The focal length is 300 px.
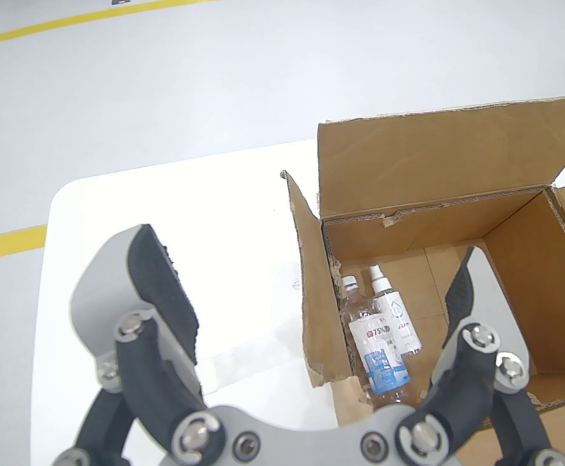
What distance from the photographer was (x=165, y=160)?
1.37 m

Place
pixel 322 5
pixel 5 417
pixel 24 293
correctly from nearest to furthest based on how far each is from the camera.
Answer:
1. pixel 5 417
2. pixel 24 293
3. pixel 322 5

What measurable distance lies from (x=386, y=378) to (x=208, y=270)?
0.31 meters

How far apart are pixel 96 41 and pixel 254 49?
0.90 m

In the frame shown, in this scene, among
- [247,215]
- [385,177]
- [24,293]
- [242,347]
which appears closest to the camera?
[385,177]

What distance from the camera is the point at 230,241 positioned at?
515 millimetres

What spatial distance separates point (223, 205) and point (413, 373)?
1.329 feet

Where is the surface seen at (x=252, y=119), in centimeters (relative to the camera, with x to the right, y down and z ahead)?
(-14.2, -53.7, 144.4)

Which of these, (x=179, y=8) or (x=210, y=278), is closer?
(x=210, y=278)

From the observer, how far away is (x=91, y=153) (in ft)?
4.60

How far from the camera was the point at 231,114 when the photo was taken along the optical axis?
146.1 centimetres

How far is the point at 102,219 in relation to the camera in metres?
0.55

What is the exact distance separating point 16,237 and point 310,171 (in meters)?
1.31

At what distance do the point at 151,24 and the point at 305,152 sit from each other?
1781 mm

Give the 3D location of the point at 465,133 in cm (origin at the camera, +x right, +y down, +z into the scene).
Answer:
(17.8, -9.7, 27.5)

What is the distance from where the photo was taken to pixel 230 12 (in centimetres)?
179.7

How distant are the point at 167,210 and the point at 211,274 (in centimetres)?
14.8

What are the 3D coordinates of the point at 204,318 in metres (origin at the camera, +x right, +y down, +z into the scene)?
(-0.117, 0.129, 0.464)

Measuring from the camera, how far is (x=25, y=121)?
4.929 ft

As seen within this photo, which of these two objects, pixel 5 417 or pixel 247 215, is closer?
pixel 247 215

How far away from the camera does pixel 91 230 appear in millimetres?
539

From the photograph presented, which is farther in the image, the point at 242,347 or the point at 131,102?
the point at 131,102

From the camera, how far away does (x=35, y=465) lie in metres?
0.40
